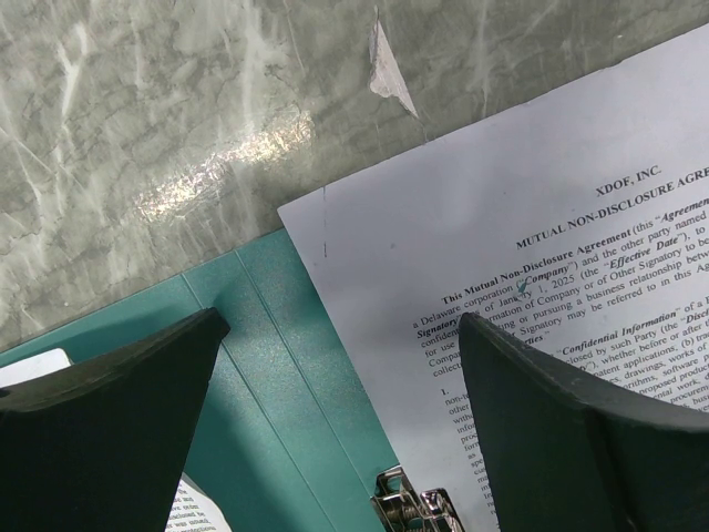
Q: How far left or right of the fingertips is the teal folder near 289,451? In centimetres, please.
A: Probably 1.8 centimetres to the left.
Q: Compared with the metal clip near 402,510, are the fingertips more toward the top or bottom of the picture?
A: The fingertips are nearer the top of the picture than the metal clip near 402,510.
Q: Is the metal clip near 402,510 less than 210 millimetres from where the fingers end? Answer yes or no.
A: Yes
